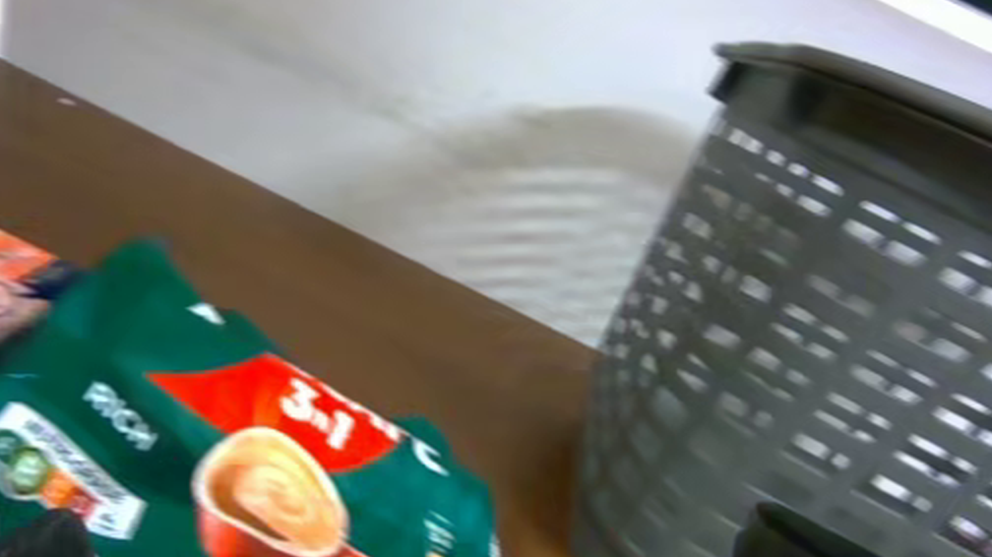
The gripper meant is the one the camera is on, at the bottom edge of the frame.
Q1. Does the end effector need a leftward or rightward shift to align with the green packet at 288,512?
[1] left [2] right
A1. 1

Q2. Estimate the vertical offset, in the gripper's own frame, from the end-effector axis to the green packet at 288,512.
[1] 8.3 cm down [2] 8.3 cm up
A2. 1

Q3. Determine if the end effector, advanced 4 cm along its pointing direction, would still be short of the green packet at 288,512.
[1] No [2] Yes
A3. 2

